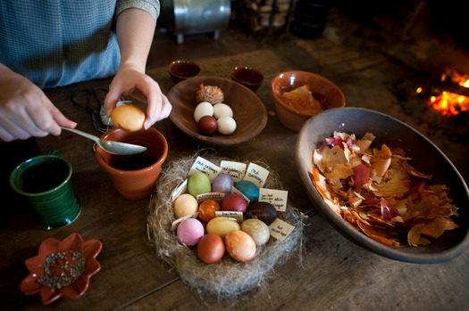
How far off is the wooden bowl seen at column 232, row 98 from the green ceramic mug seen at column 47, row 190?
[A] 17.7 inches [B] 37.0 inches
A
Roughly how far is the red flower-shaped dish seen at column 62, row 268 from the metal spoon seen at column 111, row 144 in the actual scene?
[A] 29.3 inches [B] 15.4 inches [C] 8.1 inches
C
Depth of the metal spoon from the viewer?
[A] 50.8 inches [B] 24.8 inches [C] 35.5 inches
B
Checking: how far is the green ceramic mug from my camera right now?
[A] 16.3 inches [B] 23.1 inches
B
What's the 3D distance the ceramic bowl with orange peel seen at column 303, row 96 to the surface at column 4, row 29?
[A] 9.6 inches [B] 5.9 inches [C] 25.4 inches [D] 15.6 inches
C
